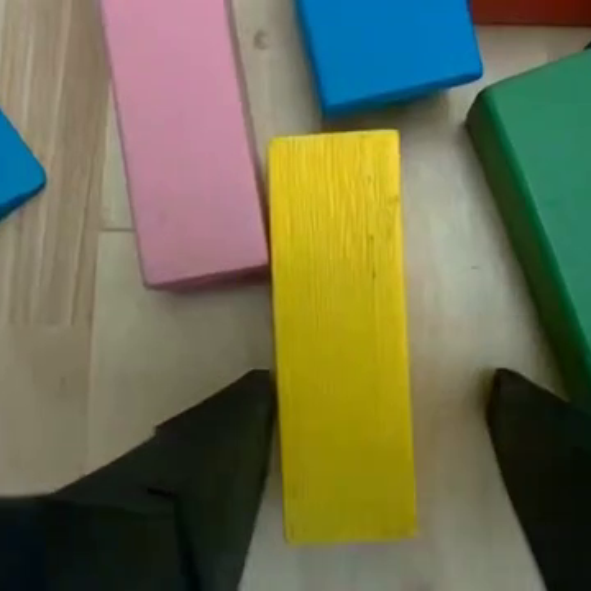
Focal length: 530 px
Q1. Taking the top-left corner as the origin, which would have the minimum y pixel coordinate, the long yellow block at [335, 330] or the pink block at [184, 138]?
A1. The pink block.

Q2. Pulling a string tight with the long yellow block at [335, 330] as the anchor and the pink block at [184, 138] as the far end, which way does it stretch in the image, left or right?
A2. Left.

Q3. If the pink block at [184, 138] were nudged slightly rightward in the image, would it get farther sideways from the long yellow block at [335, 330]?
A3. No.

